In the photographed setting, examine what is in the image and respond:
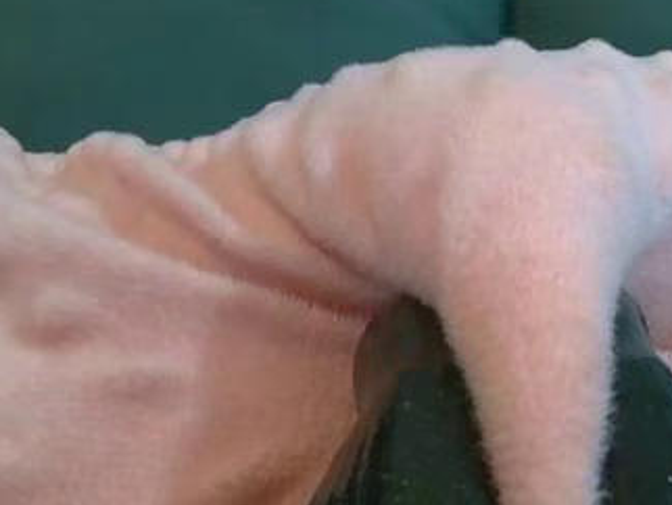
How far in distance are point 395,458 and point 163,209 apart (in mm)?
74

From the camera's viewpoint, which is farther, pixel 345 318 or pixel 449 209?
pixel 345 318

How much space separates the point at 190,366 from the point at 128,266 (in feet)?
0.060

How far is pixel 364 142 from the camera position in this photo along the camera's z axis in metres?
0.103

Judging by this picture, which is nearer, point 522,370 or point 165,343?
point 522,370

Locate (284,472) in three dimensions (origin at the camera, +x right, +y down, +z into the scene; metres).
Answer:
(-0.006, 0.026, 0.098)

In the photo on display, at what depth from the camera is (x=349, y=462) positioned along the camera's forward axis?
65 millimetres

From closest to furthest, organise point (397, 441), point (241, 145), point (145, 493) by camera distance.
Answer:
point (397, 441) → point (145, 493) → point (241, 145)

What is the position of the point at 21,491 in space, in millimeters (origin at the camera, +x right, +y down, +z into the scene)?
(-34, 26, 95)

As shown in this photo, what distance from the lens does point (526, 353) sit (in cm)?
6.4

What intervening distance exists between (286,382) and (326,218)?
2.2cm

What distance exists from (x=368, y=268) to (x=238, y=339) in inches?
0.96

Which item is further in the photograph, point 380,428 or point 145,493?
point 145,493

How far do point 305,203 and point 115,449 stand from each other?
1.48 inches

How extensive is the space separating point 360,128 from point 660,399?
5.5 centimetres

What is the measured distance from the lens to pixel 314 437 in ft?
0.332

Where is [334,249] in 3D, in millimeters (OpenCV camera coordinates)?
(0, 0, 105)

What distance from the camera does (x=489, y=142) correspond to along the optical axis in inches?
3.16

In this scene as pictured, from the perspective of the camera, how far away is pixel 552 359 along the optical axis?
64 millimetres

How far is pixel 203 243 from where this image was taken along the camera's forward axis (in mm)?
121

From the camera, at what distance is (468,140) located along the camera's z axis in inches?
3.23

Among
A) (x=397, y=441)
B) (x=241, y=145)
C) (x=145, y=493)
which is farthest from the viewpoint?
(x=241, y=145)

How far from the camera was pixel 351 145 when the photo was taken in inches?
4.14
